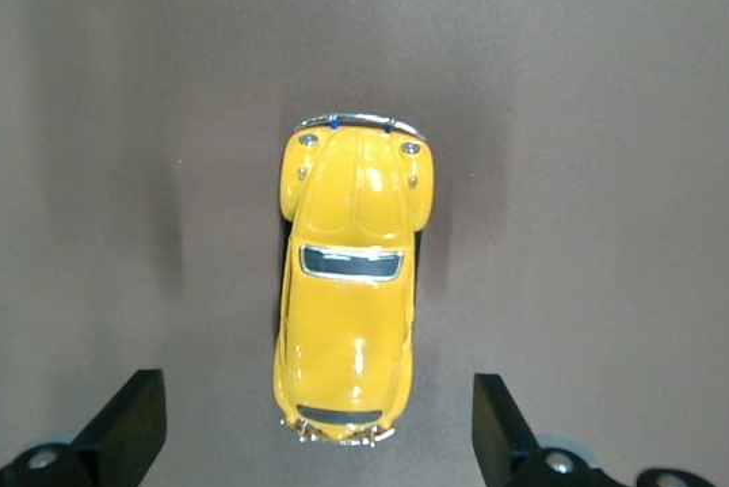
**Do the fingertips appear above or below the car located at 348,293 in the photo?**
below

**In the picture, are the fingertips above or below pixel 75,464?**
above

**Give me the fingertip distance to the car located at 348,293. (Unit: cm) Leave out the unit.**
3.4

